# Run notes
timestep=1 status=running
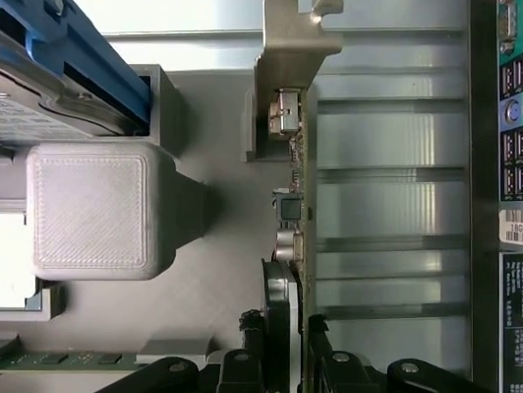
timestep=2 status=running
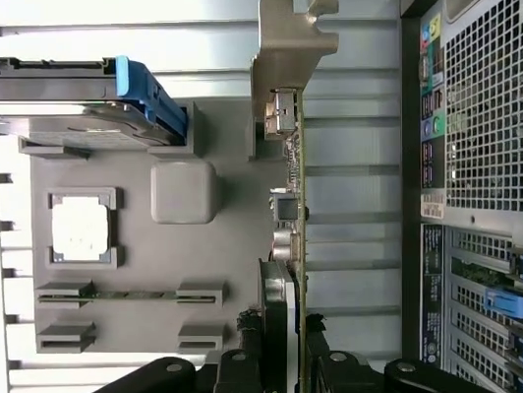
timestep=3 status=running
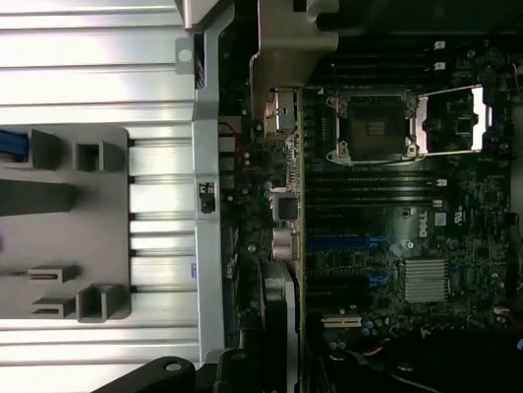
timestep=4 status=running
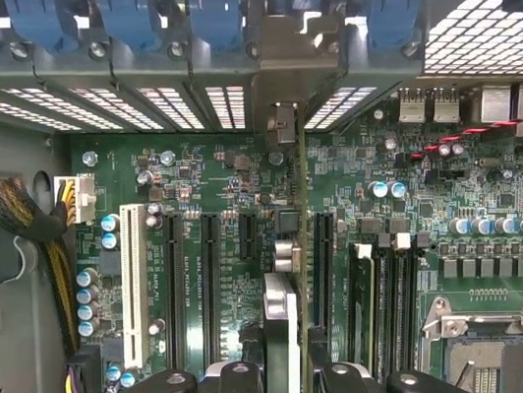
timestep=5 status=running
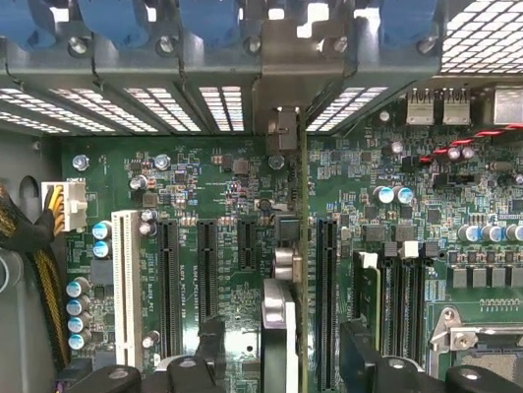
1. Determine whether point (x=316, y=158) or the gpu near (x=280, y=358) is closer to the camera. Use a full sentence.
Of point (x=316, y=158) and the gpu near (x=280, y=358), nearest the camera position is the gpu near (x=280, y=358).
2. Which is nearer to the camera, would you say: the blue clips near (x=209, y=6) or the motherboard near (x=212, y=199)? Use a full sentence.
Checking the blue clips near (x=209, y=6) against the motherboard near (x=212, y=199), the one with less depth is the blue clips.
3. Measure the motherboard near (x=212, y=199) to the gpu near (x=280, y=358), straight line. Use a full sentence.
Measured point to point, the motherboard near (x=212, y=199) and the gpu near (x=280, y=358) are 9.4 centimetres apart.
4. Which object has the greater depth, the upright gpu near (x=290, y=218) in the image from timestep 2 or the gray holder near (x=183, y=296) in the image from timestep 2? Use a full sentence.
Between the upright gpu near (x=290, y=218) in the image from timestep 2 and the gray holder near (x=183, y=296) in the image from timestep 2, the greater distance from the camera belongs to the gray holder.
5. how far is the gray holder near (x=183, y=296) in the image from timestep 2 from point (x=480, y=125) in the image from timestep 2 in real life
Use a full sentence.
Going straight from point (x=480, y=125) in the image from timestep 2 to the gray holder near (x=183, y=296) in the image from timestep 2 covers 23.1 centimetres.
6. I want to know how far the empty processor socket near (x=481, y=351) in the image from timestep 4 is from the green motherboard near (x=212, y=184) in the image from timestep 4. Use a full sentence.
The Euclidean distance from the empty processor socket near (x=481, y=351) in the image from timestep 4 to the green motherboard near (x=212, y=184) in the image from timestep 4 measures 17.9 centimetres.
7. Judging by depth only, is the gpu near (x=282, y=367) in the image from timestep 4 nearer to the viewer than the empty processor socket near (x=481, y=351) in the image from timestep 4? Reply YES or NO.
YES
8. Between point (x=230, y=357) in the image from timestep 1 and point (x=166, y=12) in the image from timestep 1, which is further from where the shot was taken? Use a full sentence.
Of the two, point (x=166, y=12) in the image from timestep 1 and point (x=230, y=357) in the image from timestep 1, the farther is point (x=166, y=12) in the image from timestep 1.
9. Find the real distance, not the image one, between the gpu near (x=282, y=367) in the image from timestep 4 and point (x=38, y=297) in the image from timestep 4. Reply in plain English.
Straight-line distance, the gpu near (x=282, y=367) in the image from timestep 4 to point (x=38, y=297) in the image from timestep 4: 12.8 centimetres.
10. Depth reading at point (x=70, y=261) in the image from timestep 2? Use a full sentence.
From the lens, point (x=70, y=261) in the image from timestep 2 is about 30.2 centimetres away.
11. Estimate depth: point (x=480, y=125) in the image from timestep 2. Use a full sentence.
Along the camera's viewing axis, point (x=480, y=125) in the image from timestep 2 is 22.7 centimetres out.
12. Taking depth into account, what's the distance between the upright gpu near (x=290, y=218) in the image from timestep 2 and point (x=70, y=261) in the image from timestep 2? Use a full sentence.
As the crow flies, the upright gpu near (x=290, y=218) in the image from timestep 2 to point (x=70, y=261) in the image from timestep 2 is 22.6 centimetres.
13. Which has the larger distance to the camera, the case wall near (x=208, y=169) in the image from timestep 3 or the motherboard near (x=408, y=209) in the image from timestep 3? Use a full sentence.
Measured from the camera, the farther of the case wall near (x=208, y=169) in the image from timestep 3 and the motherboard near (x=408, y=209) in the image from timestep 3 is the motherboard.
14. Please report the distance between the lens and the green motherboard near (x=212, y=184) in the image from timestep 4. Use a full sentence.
The green motherboard near (x=212, y=184) in the image from timestep 4 appears at a camera distance of 21.1 centimetres.
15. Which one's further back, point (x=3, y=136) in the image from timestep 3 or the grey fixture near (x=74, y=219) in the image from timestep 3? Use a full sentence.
Between point (x=3, y=136) in the image from timestep 3 and the grey fixture near (x=74, y=219) in the image from timestep 3, the greater distance from the camera belongs to the grey fixture near (x=74, y=219) in the image from timestep 3.
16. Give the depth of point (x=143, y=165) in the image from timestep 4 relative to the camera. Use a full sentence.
The depth at point (x=143, y=165) in the image from timestep 4 is 21.0 centimetres.
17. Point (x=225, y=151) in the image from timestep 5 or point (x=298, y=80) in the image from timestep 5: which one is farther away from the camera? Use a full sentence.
Comparing point (x=225, y=151) in the image from timestep 5 with point (x=298, y=80) in the image from timestep 5, the object at greater depth is point (x=225, y=151) in the image from timestep 5.
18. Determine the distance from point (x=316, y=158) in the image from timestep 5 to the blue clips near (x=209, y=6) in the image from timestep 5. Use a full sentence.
The straight-line distance between point (x=316, y=158) in the image from timestep 5 and the blue clips near (x=209, y=6) in the image from timestep 5 is 13.1 centimetres.
